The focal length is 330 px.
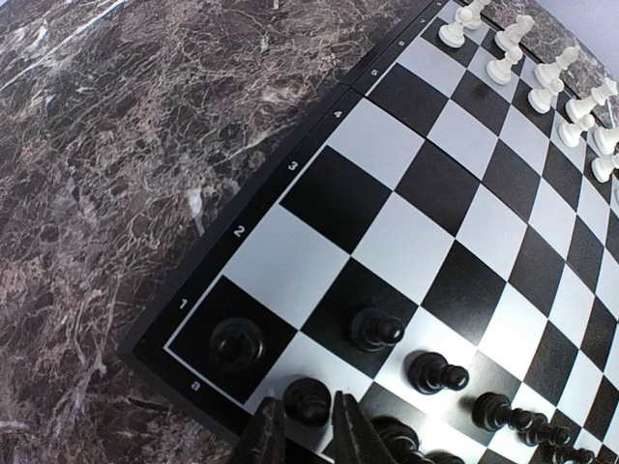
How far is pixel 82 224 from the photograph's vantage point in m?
0.122

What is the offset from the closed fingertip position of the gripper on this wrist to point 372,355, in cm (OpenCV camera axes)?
(2.2, -1.2, 1.5)

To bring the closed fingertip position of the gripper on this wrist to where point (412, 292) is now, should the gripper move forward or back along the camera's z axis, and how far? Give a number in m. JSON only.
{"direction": "forward", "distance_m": 0.022}

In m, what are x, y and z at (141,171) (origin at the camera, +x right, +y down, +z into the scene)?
(-0.069, -0.027, 0.131)

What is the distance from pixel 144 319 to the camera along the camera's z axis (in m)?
0.101

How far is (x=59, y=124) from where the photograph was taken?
132 millimetres

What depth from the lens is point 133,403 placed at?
0.107m

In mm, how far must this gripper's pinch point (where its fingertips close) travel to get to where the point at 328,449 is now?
21

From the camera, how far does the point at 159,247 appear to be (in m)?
0.124

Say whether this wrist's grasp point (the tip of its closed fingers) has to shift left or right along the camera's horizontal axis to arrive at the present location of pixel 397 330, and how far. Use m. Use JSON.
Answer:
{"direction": "right", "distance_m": 0.029}

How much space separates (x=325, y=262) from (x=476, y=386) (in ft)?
0.256

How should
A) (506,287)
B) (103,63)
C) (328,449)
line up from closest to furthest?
(328,449), (506,287), (103,63)

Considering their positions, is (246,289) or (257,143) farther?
(257,143)

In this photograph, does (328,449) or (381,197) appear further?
(381,197)

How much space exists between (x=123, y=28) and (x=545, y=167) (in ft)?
0.826

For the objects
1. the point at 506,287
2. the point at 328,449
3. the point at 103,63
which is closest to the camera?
the point at 328,449

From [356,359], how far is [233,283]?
0.049 metres

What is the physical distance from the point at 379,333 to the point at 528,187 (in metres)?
0.108

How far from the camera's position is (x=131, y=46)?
0.488ft

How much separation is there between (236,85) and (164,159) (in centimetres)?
5.1

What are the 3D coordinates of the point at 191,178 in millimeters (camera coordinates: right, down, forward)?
(-46, -23, 133)

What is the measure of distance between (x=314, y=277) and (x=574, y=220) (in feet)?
0.476

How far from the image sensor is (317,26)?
0.166m

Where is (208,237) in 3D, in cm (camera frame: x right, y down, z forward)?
(-3.2, 0.1, 11.2)

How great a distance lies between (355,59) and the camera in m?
0.162

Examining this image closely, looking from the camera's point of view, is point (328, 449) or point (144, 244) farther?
point (144, 244)

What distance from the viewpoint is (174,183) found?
0.132 meters
